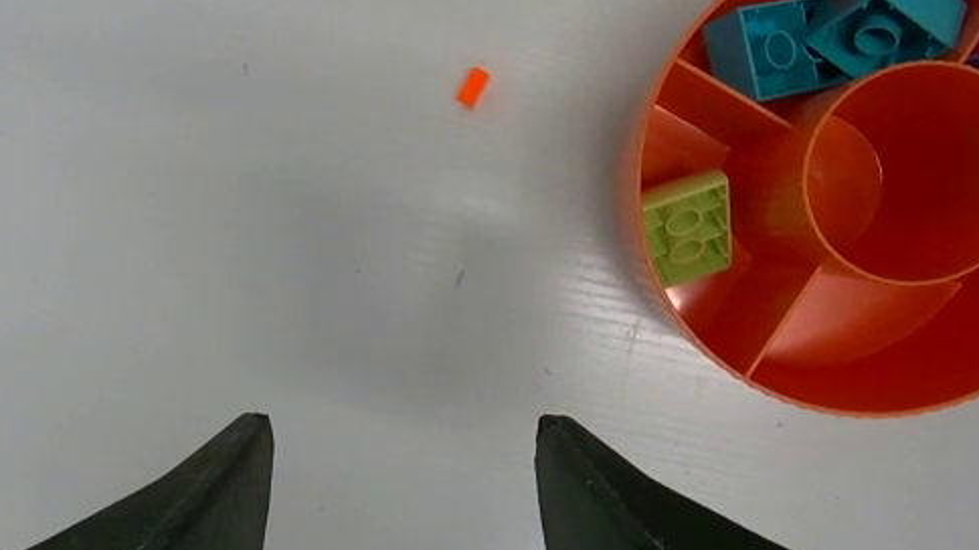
> If the robot grabbed the yellow-green lego near (688,213) when it meant to grab the blue lego near (895,17), did it err to the left or right?
Left
> If the yellow-green lego near (688,213) were stacked directly on top of the blue lego near (895,17), which way would the yellow-green lego near (688,213) have to shift sideways in the image: right or left?
Right
